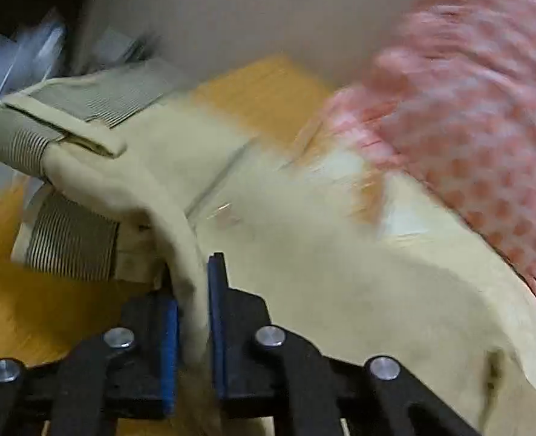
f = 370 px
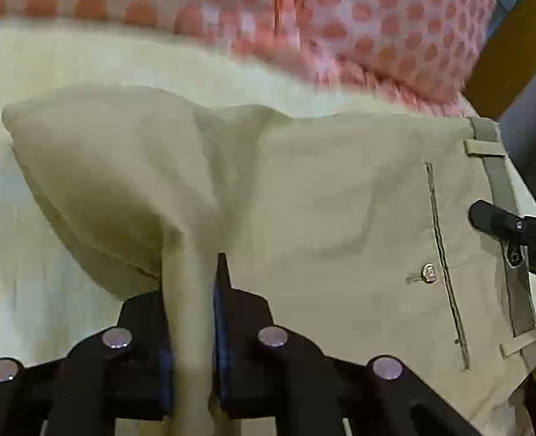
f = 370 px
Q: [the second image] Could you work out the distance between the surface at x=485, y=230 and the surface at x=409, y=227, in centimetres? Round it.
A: ~8 cm
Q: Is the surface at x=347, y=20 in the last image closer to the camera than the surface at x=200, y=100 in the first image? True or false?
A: false
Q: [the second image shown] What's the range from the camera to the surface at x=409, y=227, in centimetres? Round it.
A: ~23 cm
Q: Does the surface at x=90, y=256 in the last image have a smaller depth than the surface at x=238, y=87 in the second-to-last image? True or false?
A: true
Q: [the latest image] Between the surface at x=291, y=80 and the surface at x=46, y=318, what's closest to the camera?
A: the surface at x=46, y=318
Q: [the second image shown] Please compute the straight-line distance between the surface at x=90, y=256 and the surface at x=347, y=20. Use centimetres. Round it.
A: ~40 cm
